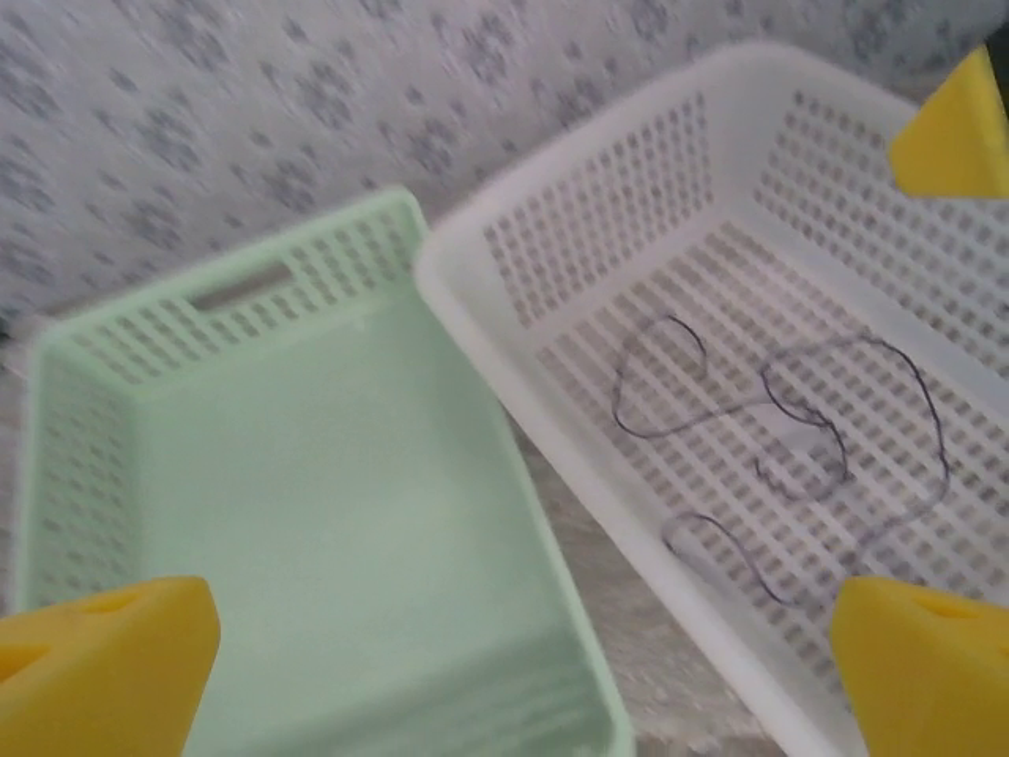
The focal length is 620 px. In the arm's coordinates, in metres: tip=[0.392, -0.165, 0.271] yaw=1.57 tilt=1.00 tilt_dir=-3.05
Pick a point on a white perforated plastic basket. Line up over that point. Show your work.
White perforated plastic basket: pixel (473, 276)
Where the gripper would land: (595, 710)
Offset right in the picture ≈ -0.051 m
Offset up in the picture ≈ 0.214 m
Picture right, in the arm's axes = (cos(yaw), sin(yaw)) = (cos(1.57), sin(1.57)) = (0.001, 1.000)
Picture up, in the arm's axes = (-sin(yaw), cos(yaw)) = (-1.000, 0.001)
Move = offset right × picture right + offset up × picture up = -0.051 × (0.001, 1.000) + 0.214 × (-1.000, 0.001) = (-0.214, -0.051) m
New position = tip + move = (0.392, -0.165) + (-0.214, -0.051) = (0.178, -0.216) m
Distance to move = √((-0.214)² + (-0.051)²) = 0.220 m
Lined up before the move (within 0.02 m)? 0.220 ≥ 0.02, so no
